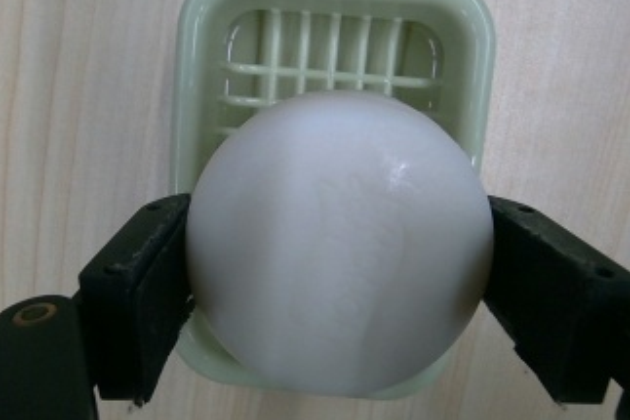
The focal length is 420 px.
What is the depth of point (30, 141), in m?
0.154
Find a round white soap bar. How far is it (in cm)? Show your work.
Location: (340, 217)
Endpoints: (188, 244), (490, 244)
Apparent size = 490 − 188 = 302 px
Real size ≈ 5.7 cm
Distance = focal length × real size ÷ apparent size = 420 × 5.7 ÷ 302 = 7.9 cm
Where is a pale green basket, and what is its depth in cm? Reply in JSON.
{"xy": [295, 28], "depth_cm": 12.6}
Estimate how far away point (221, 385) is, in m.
0.165
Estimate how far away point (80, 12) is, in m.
0.146
